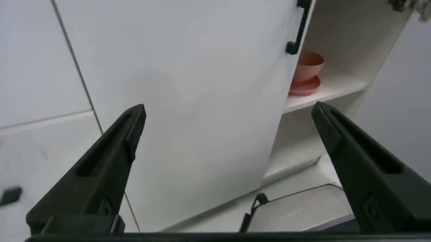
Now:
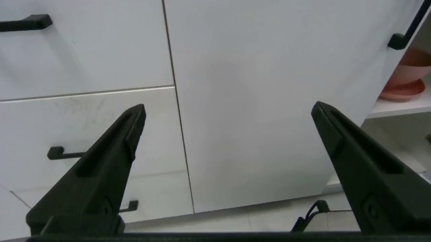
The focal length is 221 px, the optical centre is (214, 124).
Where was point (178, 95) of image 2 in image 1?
[99, 119]
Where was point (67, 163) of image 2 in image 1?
out of view
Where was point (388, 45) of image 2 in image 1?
[286, 51]
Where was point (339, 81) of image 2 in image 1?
[254, 84]
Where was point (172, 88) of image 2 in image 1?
[91, 113]
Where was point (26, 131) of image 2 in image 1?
out of view
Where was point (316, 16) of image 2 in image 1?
[223, 30]
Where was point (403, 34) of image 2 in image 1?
[294, 41]
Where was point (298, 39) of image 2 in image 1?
[211, 51]
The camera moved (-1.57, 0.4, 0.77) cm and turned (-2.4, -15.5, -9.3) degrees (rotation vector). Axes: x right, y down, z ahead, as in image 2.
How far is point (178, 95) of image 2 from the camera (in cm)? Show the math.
In image 1: (99, 119)
Lens distortion: small
With the camera's turn undone = (99, 119) rotated by (2.4, 15.5, 9.3) degrees = (169, 98)
Disparity in x = 169 - 178 = -9 px, too small to triangulate
Estimated depth ≈ 34.4 cm
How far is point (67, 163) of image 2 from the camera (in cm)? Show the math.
In image 1: out of view, so can't triangulate
Estimated depth ≈ 41.1 cm
